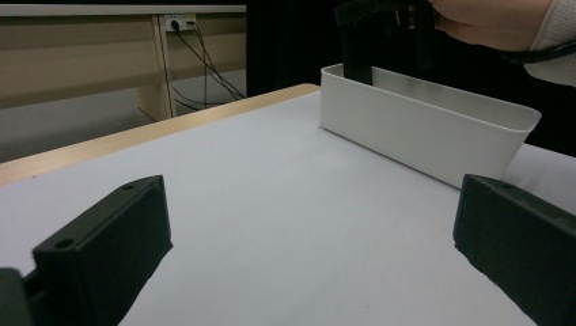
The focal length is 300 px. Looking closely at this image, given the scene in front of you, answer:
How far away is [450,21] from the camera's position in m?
0.351

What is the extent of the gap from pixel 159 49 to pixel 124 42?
0.176 meters

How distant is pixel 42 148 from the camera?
155.7 centimetres

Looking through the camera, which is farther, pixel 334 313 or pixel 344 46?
pixel 344 46

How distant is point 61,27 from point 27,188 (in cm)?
128.9

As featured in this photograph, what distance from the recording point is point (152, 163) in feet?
1.242

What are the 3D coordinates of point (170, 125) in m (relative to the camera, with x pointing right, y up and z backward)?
(-0.202, 0.065, -0.506)

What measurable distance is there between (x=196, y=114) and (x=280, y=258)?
0.373 m

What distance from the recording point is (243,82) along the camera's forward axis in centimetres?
218.0

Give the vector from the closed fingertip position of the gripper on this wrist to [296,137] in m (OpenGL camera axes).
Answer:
(0.004, 0.048, -0.355)

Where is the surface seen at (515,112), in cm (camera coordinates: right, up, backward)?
(28.2, 6.4, -36.2)

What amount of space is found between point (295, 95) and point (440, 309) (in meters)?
0.511

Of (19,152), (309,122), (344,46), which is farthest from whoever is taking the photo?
(19,152)

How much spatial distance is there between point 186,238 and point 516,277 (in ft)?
0.859

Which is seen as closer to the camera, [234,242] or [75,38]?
[234,242]

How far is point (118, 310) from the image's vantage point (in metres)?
0.065

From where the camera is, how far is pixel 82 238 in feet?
0.183

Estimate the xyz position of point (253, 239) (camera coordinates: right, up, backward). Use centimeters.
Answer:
(-3.4, -7.4, -28.5)

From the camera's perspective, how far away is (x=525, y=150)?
503 mm

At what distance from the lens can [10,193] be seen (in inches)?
12.27

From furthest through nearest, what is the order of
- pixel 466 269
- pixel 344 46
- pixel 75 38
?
pixel 75 38 > pixel 344 46 > pixel 466 269

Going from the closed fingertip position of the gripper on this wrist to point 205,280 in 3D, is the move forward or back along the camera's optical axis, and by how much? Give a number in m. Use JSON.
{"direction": "forward", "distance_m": 0.130}

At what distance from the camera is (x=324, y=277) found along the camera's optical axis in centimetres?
25.5

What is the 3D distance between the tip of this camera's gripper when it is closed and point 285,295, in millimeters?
159

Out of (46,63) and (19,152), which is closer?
(46,63)

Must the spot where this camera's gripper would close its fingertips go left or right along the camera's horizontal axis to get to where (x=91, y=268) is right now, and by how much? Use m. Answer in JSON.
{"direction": "left", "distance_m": 0.048}

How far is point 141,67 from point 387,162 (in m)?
1.518
